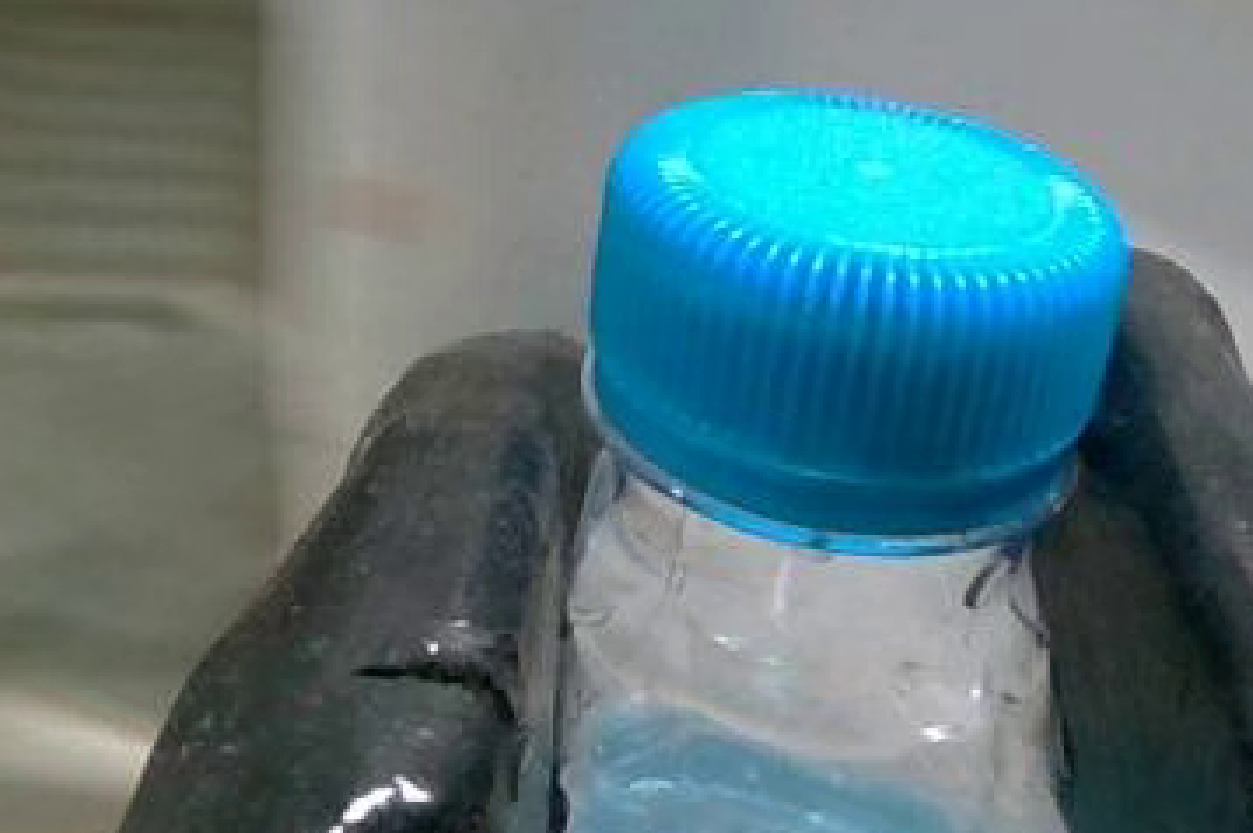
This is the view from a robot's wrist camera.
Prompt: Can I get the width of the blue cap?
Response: 3cm

